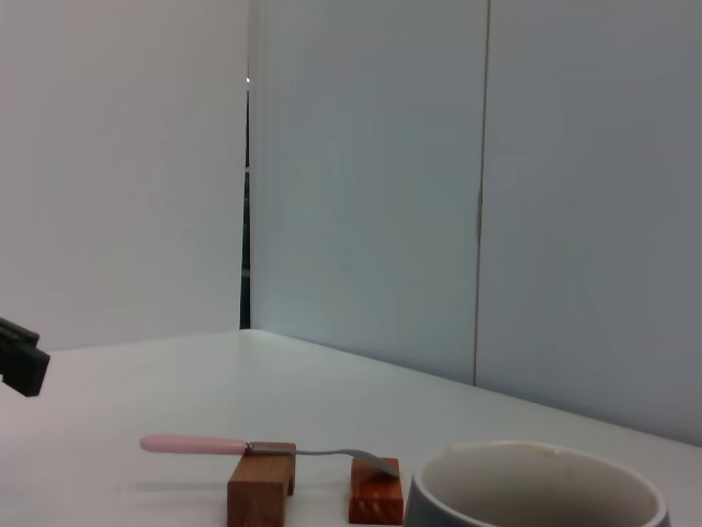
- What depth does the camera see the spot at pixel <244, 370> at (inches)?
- 27.9 in
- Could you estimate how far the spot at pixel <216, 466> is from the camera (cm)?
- 44.4 cm
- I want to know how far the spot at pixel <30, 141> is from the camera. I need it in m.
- 0.733 m
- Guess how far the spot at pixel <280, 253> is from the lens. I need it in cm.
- 91.1 cm
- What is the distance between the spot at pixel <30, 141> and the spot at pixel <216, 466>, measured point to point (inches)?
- 18.7 in
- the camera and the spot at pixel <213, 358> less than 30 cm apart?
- No
